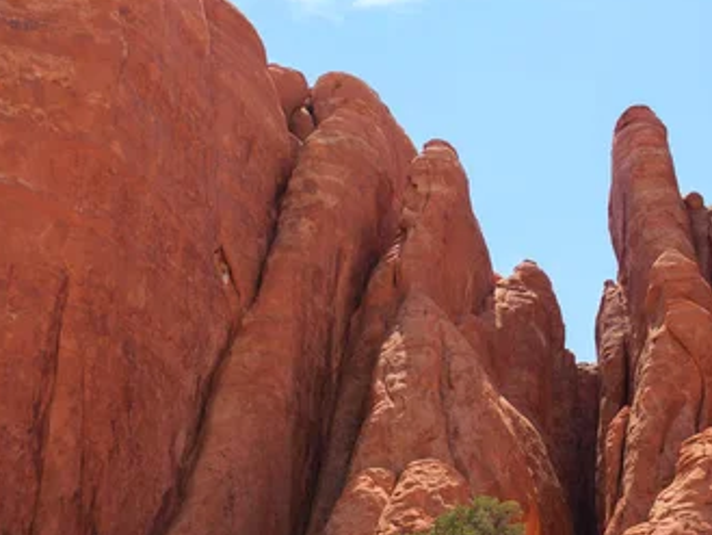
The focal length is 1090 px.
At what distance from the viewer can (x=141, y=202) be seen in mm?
26182

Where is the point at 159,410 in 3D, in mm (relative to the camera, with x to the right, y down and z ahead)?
(-4579, 3314, 25216)

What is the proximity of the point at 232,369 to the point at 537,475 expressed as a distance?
8504 mm

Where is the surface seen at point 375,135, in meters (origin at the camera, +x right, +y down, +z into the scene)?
(0.65, -4.48, 36.77)

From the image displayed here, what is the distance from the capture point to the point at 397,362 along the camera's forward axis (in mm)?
27489

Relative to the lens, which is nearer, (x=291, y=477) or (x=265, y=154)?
(x=291, y=477)

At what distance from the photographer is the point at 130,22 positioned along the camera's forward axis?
27.5m

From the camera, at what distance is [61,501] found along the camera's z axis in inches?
884

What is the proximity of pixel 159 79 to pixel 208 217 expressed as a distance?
3.87 meters

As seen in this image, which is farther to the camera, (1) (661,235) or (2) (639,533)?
(1) (661,235)

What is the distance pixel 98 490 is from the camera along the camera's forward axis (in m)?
23.3

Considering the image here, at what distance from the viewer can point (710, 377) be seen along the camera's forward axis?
28.0 m

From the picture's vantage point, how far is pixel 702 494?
24.2m

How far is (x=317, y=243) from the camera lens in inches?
1213

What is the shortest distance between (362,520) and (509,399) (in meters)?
11.3

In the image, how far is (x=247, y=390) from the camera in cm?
2685

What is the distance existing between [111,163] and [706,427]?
51.6 ft

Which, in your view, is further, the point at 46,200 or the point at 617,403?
the point at 617,403

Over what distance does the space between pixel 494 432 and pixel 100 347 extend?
9.78 m

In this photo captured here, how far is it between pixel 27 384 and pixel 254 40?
1686cm

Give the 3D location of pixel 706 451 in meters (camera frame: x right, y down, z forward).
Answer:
(7.96, 4.17, 25.29)
